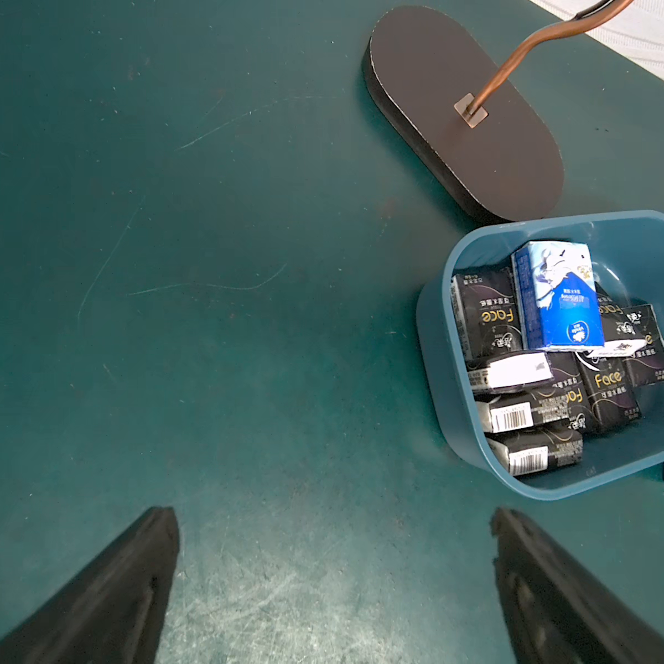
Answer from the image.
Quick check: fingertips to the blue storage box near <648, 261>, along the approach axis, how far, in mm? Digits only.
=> 236
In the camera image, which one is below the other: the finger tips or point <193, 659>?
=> point <193, 659>
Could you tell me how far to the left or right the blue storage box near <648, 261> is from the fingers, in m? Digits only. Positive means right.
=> 0.261
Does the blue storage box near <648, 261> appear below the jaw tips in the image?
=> no
